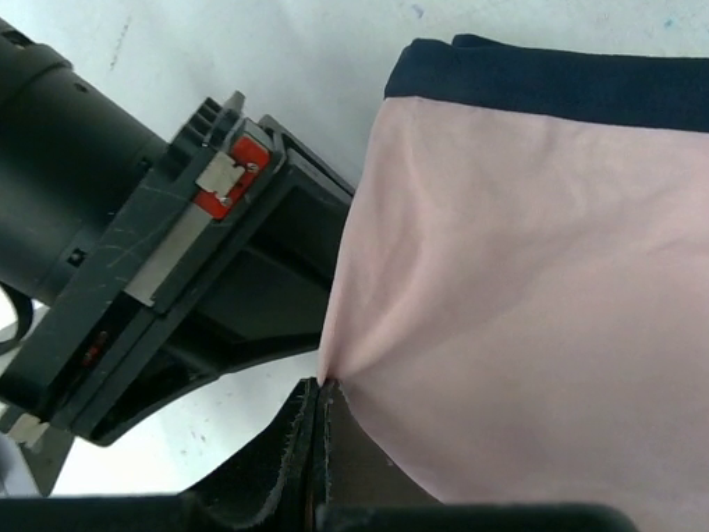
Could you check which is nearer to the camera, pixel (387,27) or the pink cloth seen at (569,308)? The pink cloth seen at (569,308)
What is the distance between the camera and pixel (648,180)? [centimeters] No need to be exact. Approximately 15 centimeters
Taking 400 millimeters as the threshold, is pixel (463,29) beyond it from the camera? No
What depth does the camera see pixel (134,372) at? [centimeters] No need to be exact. Approximately 14 centimeters
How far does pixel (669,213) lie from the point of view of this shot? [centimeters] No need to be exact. Approximately 14 centimeters
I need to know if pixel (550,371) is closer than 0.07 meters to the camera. No
